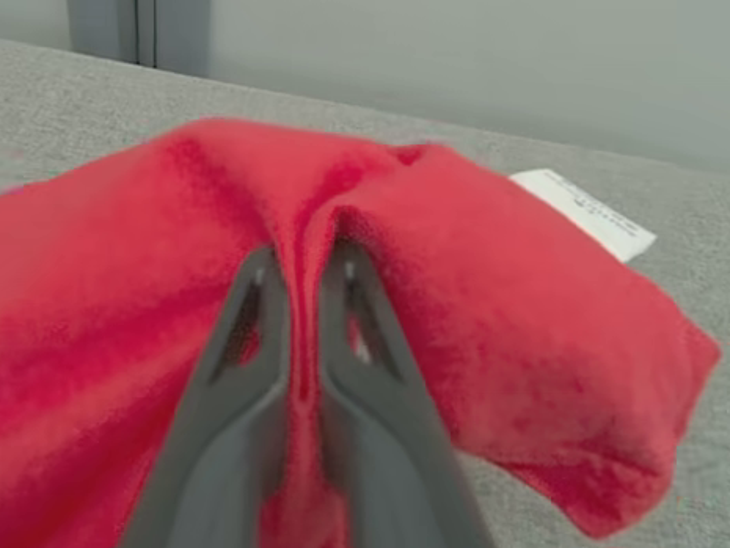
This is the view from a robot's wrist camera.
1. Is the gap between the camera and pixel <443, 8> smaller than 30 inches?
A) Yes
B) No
A) Yes
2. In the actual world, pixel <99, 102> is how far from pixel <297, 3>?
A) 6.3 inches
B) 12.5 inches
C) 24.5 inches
B) 12.5 inches
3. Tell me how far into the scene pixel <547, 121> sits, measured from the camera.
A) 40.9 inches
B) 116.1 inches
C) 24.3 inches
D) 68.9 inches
C) 24.3 inches
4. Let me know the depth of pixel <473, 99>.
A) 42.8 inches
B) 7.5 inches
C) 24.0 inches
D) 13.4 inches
C) 24.0 inches
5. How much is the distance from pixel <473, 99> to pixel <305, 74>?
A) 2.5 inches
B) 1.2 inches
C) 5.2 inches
C) 5.2 inches
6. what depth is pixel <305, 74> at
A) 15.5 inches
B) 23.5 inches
B) 23.5 inches
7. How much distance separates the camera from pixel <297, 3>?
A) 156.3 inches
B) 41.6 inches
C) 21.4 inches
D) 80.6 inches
C) 21.4 inches
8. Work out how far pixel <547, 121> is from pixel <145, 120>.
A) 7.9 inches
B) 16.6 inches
B) 16.6 inches
